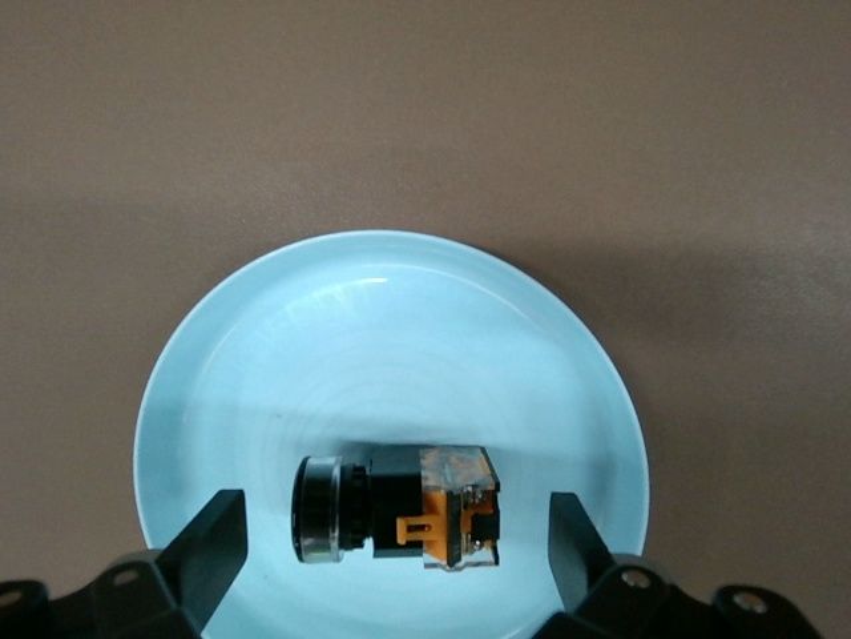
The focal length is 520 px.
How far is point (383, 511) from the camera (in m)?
0.164
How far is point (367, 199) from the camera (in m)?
0.189
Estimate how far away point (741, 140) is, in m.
0.173
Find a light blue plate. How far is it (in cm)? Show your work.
Location: (350, 340)
Edge pixels: (137, 435), (640, 435)
Apparent size = 640 - 137 = 503 px
Physical size ≈ 18.1 cm
Distance from the camera = focal length × physical size / apparent size = 520 × 18.1 / 503 = 18.7 cm
